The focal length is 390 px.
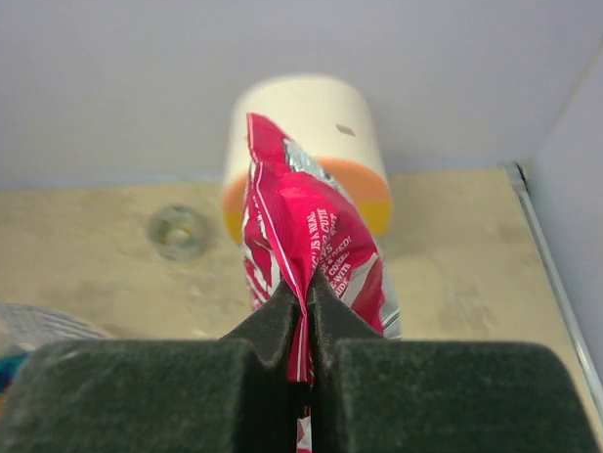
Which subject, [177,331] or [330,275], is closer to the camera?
[330,275]

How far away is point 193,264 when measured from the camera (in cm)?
66.7

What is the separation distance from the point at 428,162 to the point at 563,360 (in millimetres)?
399

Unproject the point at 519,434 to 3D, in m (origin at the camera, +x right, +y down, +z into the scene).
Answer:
(0.017, 0.016, 0.029)

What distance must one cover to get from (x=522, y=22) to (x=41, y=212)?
35.00 inches

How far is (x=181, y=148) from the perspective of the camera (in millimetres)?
720

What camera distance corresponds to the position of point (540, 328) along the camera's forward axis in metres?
0.56

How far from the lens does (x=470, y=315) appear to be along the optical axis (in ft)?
1.90

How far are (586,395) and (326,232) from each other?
0.58 meters

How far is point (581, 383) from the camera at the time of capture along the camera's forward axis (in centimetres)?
51.5

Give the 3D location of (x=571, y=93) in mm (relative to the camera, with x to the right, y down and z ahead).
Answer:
(436, -215, 610)

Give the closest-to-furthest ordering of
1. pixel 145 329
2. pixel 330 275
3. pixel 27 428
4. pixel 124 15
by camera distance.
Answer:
pixel 27 428
pixel 330 275
pixel 124 15
pixel 145 329

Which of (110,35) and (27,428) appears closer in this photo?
(27,428)

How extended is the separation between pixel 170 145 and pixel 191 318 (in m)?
0.32

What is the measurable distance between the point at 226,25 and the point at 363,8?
186mm

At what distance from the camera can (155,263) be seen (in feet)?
2.21

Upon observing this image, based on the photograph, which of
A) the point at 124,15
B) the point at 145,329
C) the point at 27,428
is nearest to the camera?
the point at 27,428

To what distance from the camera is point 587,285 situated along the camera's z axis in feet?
1.85

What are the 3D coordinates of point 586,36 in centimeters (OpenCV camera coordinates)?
(40.2, -26.7, 53.3)

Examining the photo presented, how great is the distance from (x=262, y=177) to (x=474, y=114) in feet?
1.99

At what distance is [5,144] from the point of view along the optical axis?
28.17 inches

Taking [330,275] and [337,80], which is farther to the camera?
[337,80]

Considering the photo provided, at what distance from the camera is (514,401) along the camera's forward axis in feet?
0.10
